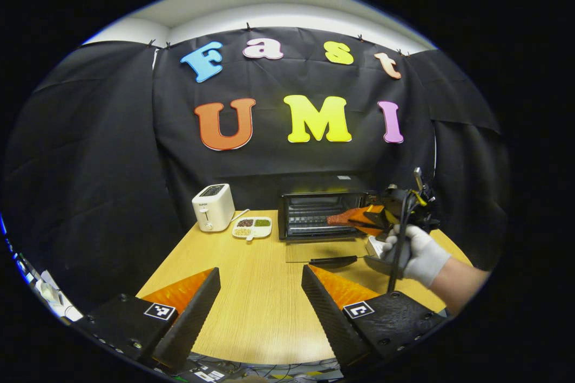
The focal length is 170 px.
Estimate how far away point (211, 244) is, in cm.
61.5
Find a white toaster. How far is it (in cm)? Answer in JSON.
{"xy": [212, 203], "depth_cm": 63.5}
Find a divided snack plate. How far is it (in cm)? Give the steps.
Location: (253, 227)
Opposite edges: (232, 228), (271, 228)
Apparent size = 271 - 232 = 39 px
Physical size: about 15.3 cm
Depth = focal length * physical size / apparent size = 170 * 15.3 / 39 = 66.7 cm
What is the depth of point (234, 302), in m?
0.36
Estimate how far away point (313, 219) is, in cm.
63.1
